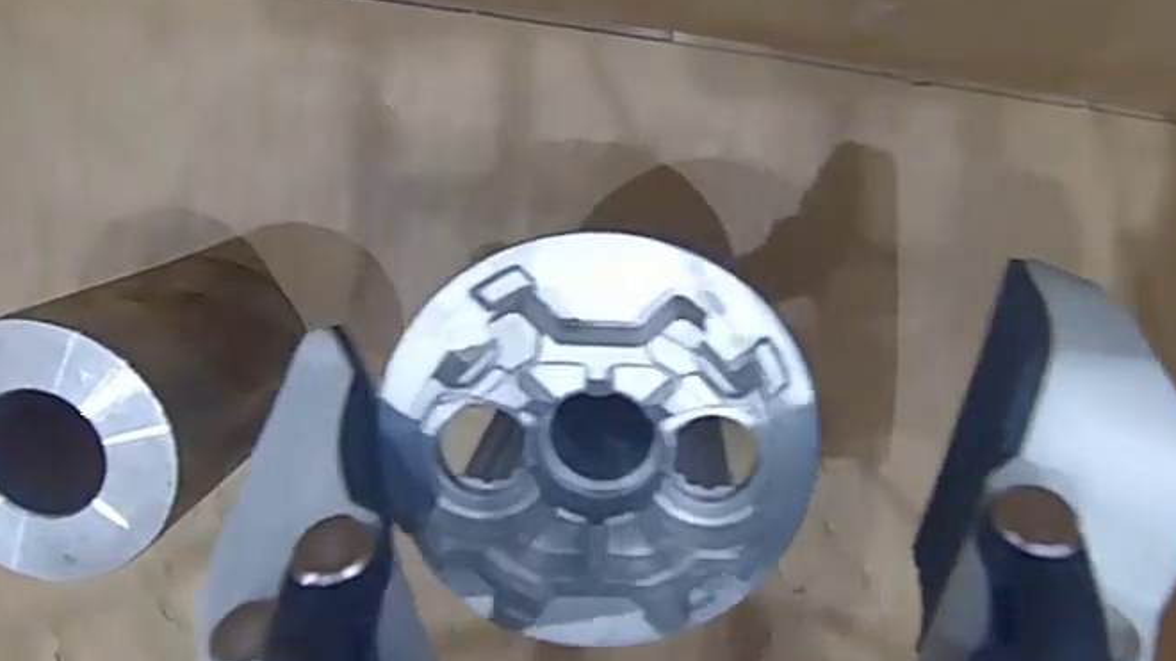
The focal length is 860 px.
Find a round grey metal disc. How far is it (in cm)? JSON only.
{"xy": [620, 533], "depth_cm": 10.9}
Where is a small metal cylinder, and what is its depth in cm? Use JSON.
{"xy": [66, 430], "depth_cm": 12.7}
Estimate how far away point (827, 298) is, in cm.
16.8
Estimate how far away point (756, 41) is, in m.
0.15
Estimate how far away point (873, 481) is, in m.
0.18
